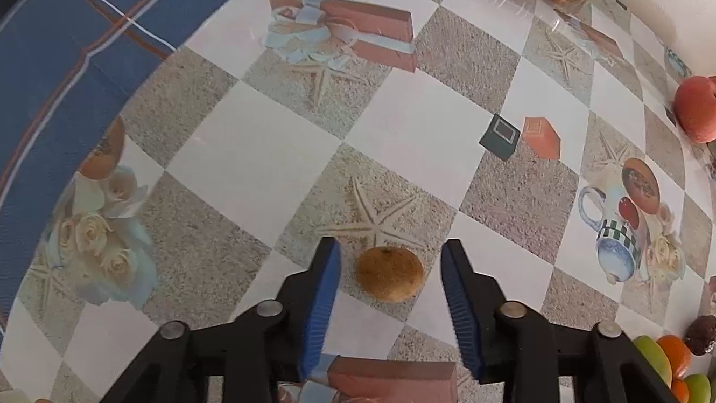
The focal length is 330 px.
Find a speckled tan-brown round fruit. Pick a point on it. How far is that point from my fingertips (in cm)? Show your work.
Where the fingertips would meet: pixel (386, 244), depth ≈ 13.1 cm
Speckled tan-brown round fruit: pixel (388, 274), depth ≈ 12.2 cm
Ahead = object depth − fingertip depth = 12.2 − 13.1 = -0.9 cm
Right of the fingertips ≈ 0.1 cm
Down from the fingertips ≈ 1.0 cm
Straight-line distance = √(ahead² + right² + down²) = √((-0.9)² + 0.1² + 1.0²) = 1.3 cm
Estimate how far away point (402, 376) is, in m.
0.12
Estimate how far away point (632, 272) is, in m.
0.17
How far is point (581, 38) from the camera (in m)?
0.25
